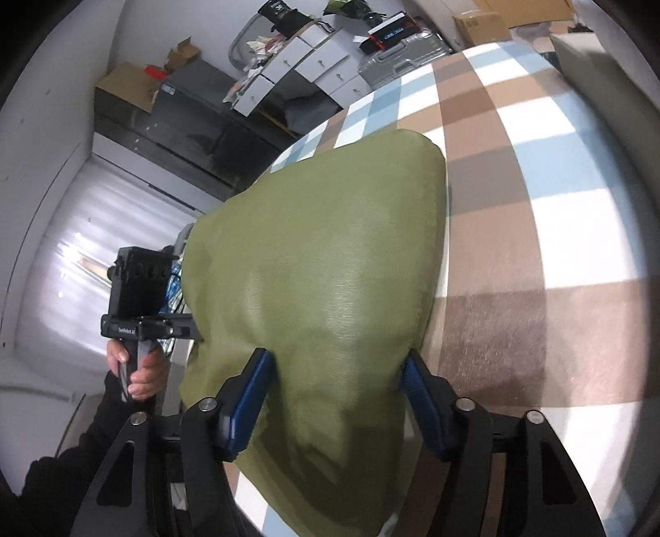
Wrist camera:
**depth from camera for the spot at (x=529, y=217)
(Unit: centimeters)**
12.3 centimeters

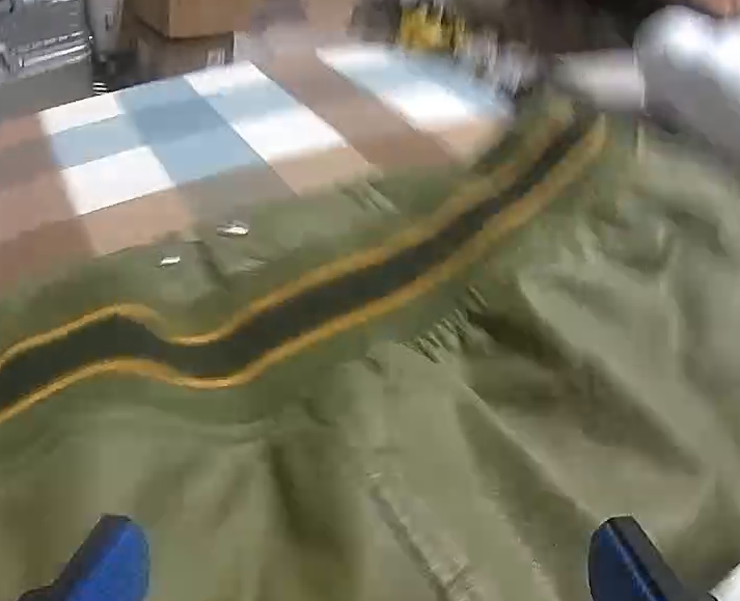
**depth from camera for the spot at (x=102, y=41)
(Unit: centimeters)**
121.5 centimeters

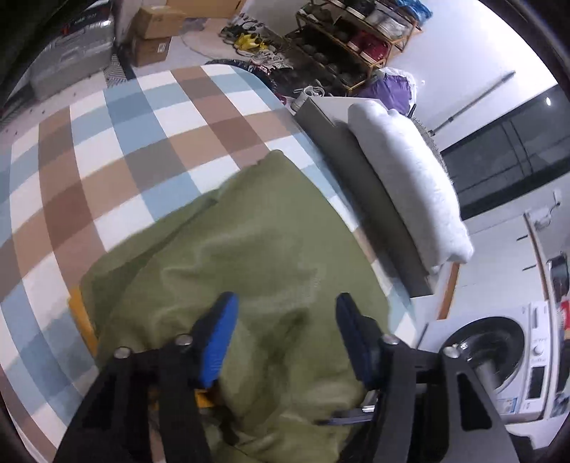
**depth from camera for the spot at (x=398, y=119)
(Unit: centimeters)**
28.2 centimeters

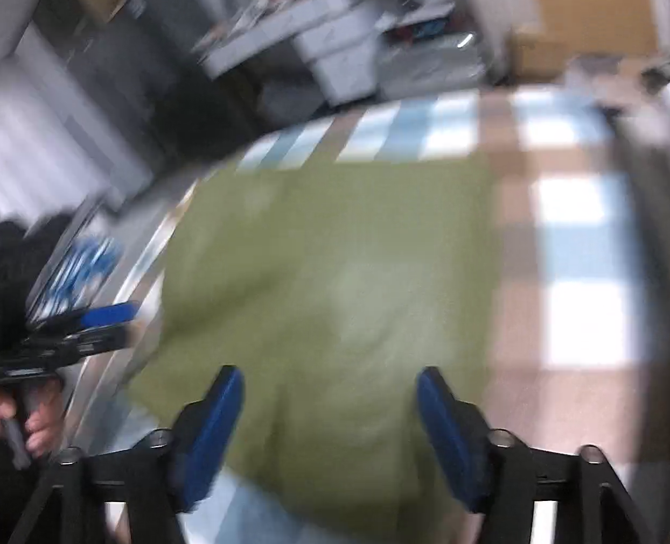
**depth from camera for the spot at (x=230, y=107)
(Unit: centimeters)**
183.0 centimeters

